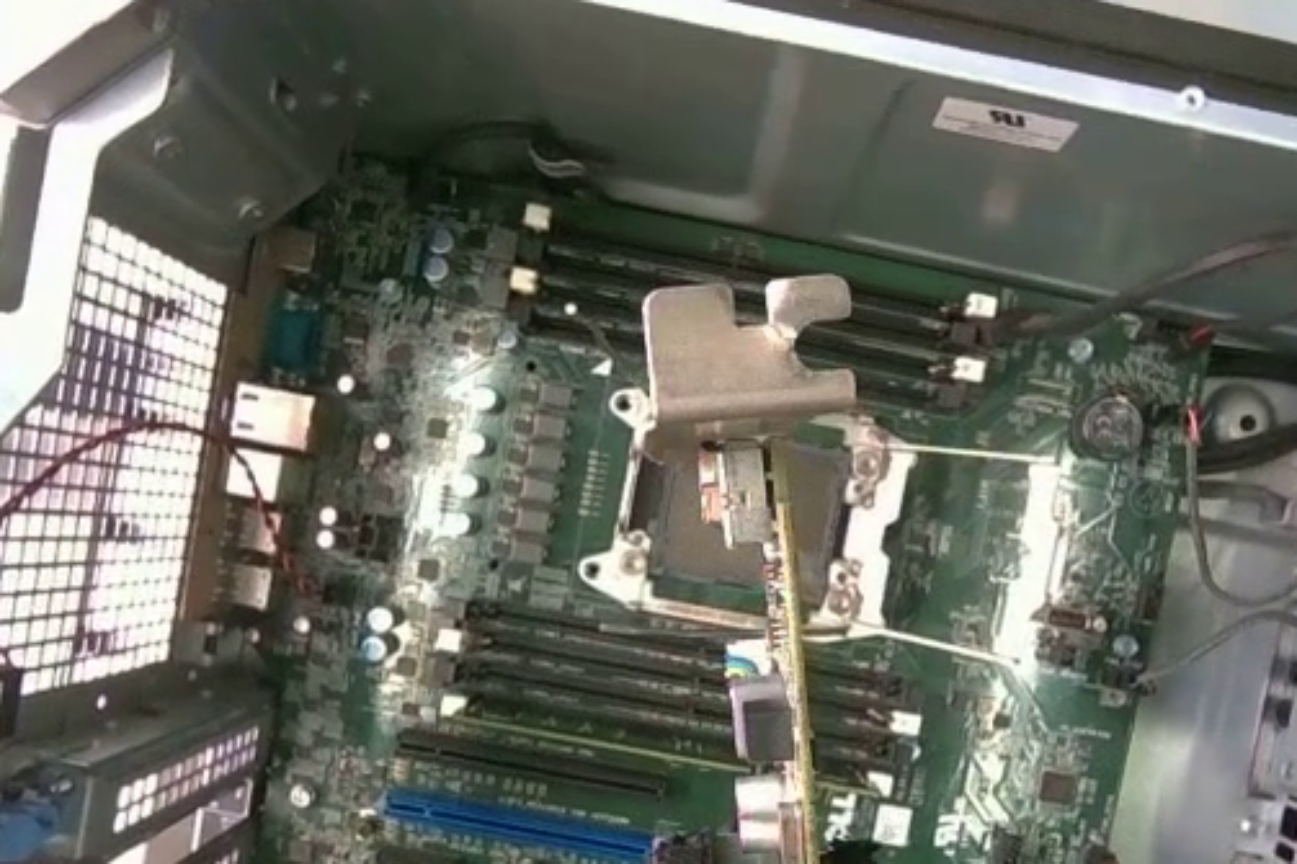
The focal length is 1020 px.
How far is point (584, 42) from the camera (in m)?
0.221
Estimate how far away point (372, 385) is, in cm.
33.3
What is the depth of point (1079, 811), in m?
0.345
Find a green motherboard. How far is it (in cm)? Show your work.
Pixel: (468, 682)
Opposite edges: (271, 602), (1127, 737)
Size in the image = sqrt((1127 - 271)**2 + (737 - 602)**2) = 867 px
Actual size ~ 28.9 cm
Depth = focal length * actual size / size in the image = 1020 * 28.9 / 867 = 34.0 cm
